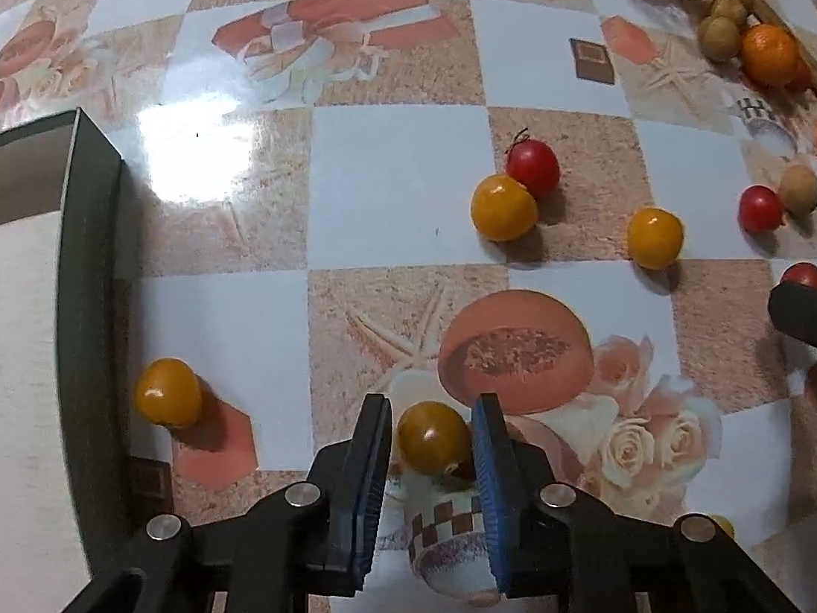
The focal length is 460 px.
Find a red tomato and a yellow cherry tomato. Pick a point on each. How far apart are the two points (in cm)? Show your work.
Red tomato: at (760, 208), depth ≈ 15.7 cm
Yellow cherry tomato: at (503, 205), depth ≈ 14.0 cm
Offset in the image plane ≈ 11.7 cm
Depth offset = 15.7 - 14.0 = 1.7 cm
Distance = √(offset in the image plane² + depth offset²) = √(11.7² + 1.7²) = 11.8 cm
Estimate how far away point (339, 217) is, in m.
0.151
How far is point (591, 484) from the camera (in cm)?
14.0
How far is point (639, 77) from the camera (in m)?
0.182
